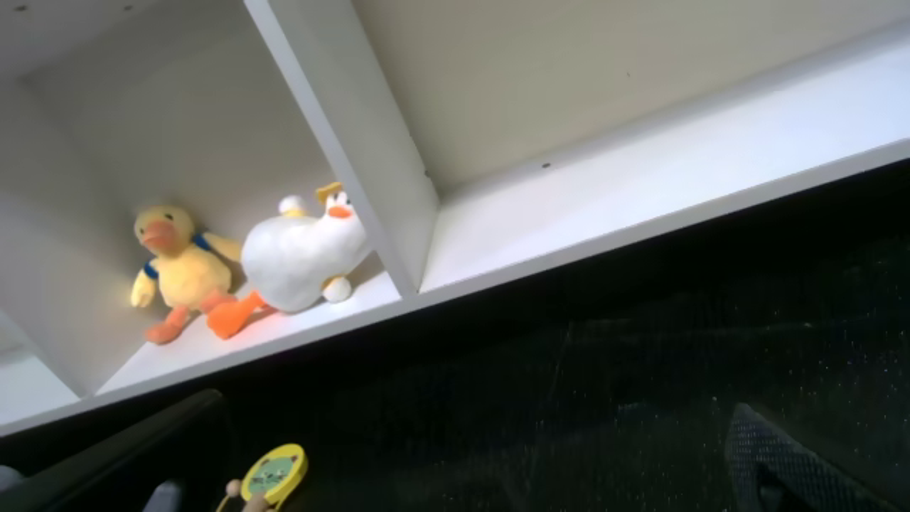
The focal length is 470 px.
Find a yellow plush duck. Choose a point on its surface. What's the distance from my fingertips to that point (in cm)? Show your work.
Where the fingertips would meet: pixel (454, 403), depth ≈ 9.9 cm
Yellow plush duck: pixel (191, 275), depth ≈ 44.6 cm
Forward = object depth - fingertip depth = 44.6 - 9.9 = 34.7 cm
Right of the fingertips ≈ -25.2 cm
Down from the fingertips ≈ -1.6 cm
Straight-line distance = √(forward² + right² + down²) = √(34.7² + (-25.2)² + (-1.6)²) = 42.9 cm
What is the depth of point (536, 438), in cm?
29.5
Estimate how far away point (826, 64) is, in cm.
38.4
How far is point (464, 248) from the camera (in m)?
0.356
